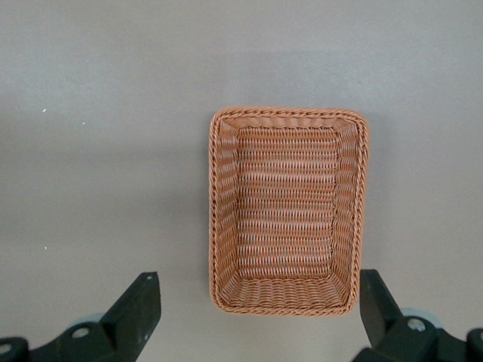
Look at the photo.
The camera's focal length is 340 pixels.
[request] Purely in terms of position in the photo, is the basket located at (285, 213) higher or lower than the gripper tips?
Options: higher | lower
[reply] higher
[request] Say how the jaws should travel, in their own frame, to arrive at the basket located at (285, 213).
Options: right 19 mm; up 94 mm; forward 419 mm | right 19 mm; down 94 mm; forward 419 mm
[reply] right 19 mm; down 94 mm; forward 419 mm
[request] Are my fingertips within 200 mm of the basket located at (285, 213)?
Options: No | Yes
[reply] No
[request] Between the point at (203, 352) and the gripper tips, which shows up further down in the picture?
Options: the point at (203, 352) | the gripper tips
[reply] the point at (203, 352)
